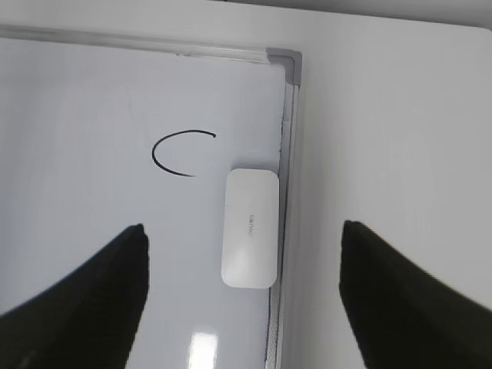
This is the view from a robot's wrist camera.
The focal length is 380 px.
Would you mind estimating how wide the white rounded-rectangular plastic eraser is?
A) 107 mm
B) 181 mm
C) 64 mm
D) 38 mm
C)
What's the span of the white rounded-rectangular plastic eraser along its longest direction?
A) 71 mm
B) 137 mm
B)
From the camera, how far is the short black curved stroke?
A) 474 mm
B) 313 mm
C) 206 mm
A)
